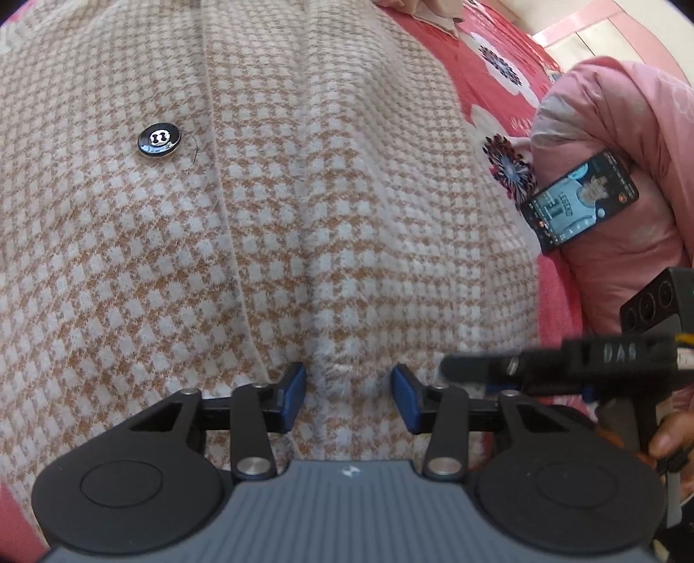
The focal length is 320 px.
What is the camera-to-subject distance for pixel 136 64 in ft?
0.450

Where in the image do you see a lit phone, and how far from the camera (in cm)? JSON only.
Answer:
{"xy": [579, 201], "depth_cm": 31.6}

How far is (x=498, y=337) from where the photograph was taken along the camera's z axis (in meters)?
0.229

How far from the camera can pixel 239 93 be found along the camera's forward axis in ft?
0.539

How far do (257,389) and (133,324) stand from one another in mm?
77

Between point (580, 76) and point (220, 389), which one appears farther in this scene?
point (580, 76)

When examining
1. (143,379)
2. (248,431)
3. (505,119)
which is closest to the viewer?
(248,431)

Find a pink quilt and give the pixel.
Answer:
[647,119]

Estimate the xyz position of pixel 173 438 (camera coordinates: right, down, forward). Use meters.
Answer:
(-0.042, 0.034, 0.063)

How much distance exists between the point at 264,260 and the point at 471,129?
322mm

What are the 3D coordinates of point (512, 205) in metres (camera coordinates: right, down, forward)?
(0.193, -0.108, 0.342)

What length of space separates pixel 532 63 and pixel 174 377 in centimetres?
118.2

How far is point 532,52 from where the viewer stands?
772mm

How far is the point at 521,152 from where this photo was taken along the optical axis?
1.304 feet

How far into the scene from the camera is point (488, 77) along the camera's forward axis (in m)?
0.449

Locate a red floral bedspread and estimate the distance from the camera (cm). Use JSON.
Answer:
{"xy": [490, 65], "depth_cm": 48.5}

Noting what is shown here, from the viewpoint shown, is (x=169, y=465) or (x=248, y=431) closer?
(x=169, y=465)

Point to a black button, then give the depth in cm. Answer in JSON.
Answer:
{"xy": [158, 138], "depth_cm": 14.2}

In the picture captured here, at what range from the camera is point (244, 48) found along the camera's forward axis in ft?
0.569

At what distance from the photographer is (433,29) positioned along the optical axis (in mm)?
411

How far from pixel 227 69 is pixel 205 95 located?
0.025 metres
